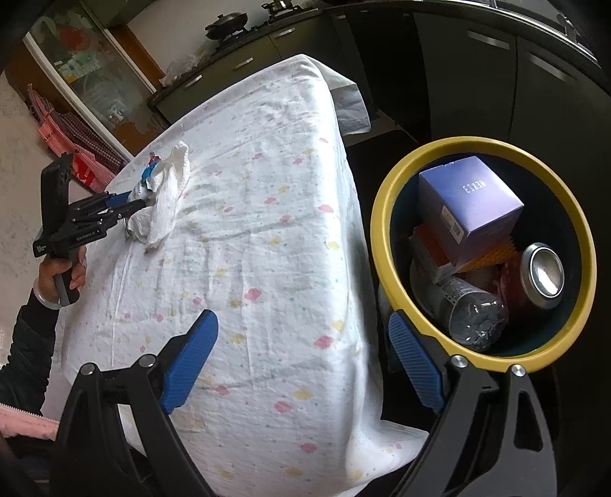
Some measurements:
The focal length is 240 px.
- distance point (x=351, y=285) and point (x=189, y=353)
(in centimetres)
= 10.8
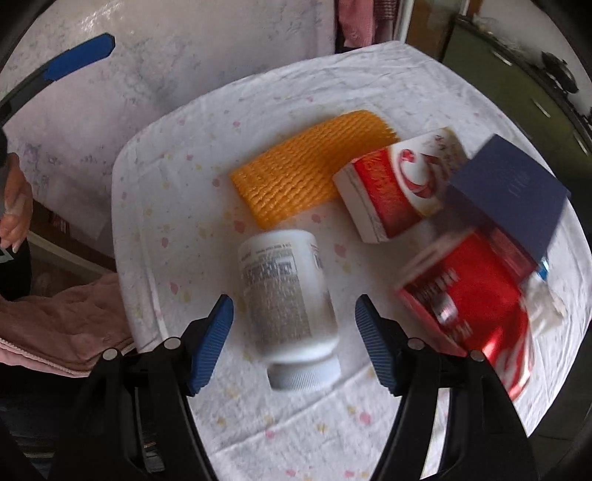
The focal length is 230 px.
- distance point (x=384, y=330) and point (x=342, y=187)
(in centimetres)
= 9.8
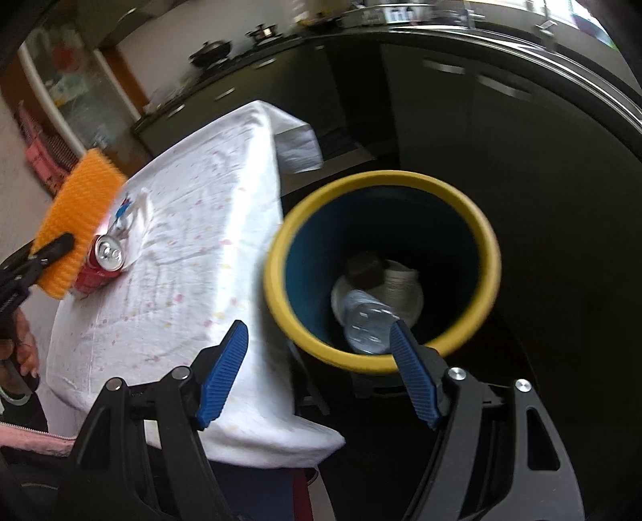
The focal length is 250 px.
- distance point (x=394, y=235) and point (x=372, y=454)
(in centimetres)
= 68.9
